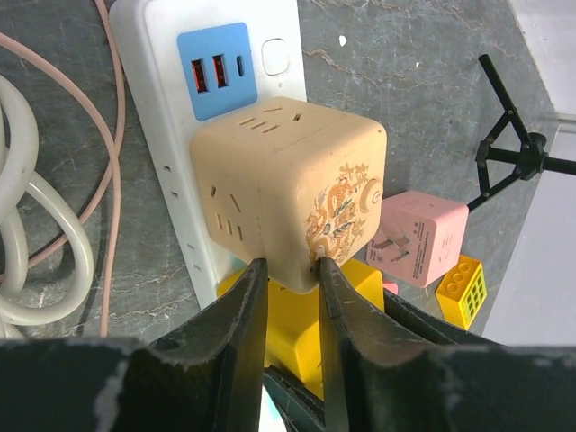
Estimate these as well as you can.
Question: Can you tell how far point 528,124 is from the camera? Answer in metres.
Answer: Roughly 0.570 metres

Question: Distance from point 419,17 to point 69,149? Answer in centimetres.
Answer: Roughly 26.8 centimetres

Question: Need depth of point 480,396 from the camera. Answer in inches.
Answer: Roughly 1.2 inches

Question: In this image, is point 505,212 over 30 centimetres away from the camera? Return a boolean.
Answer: True

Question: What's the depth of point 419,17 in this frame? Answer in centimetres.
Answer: Roughly 29.8 centimetres

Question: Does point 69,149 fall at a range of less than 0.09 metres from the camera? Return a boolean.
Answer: False

